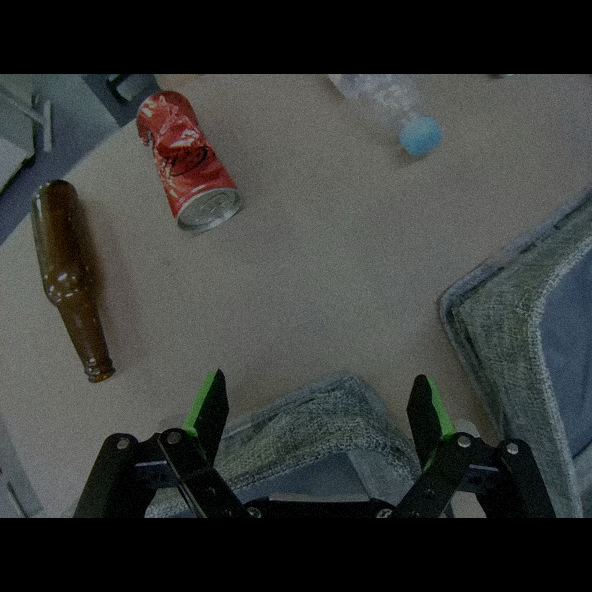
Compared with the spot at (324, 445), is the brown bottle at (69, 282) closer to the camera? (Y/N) N.
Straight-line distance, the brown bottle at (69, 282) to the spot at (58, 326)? 2.7 inches.
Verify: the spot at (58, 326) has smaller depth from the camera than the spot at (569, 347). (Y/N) N.
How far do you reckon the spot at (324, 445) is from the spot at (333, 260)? 5.8 inches.
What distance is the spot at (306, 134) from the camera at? 10.1 inches.
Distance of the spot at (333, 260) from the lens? 9.7 inches.
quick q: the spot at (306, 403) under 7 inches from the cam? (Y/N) N.
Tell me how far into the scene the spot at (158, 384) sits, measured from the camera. 10.1 inches.
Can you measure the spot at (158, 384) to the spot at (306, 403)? 5.0 inches.
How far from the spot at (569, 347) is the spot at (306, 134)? 11.0 inches.
